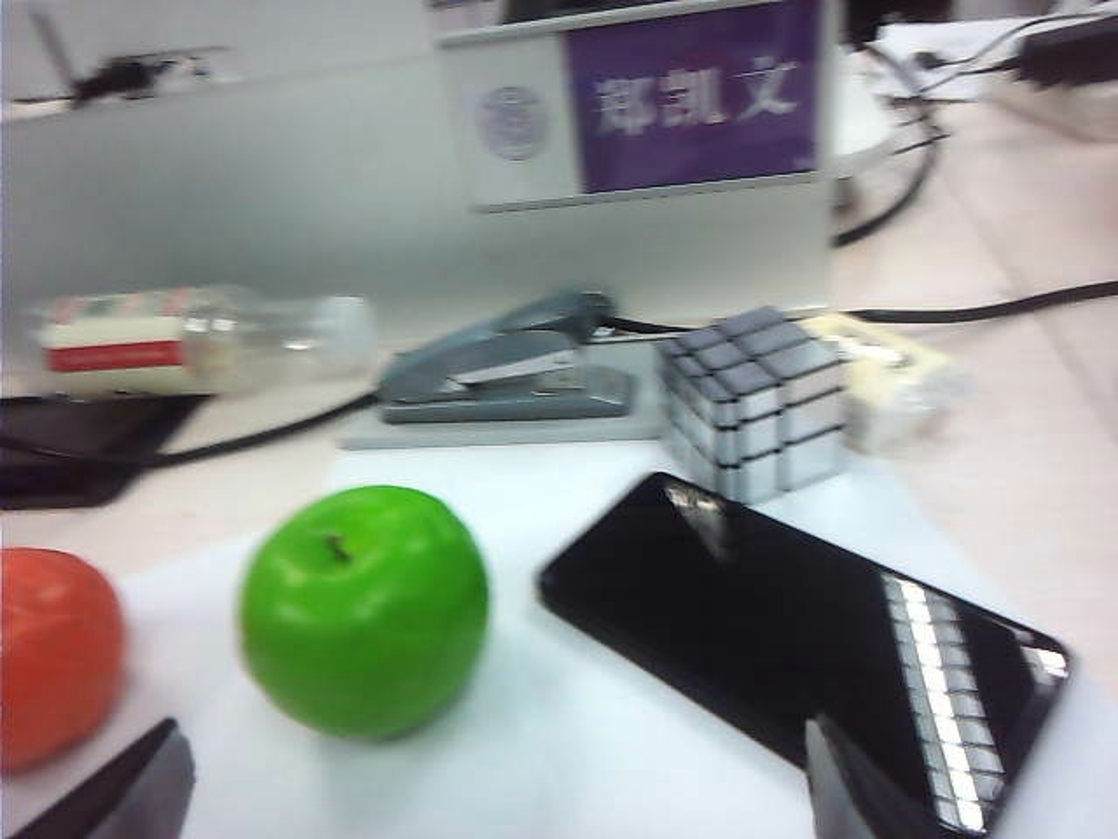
Supposing the image were spun a quarter turn twice, would the stapler at <514, 366> lie to the left or right of the black phone at <778, 628>?
right
To swap the stapler at <514, 366> and the black phone at <778, 628>, which way should someone at the camera slide the black phone at <778, 628>, left or right?
left
Suppose the picture is drawn on a screen starting at its bottom row. Which shows up first, the black phone at <778, 628> or the stapler at <514, 366>?
the black phone
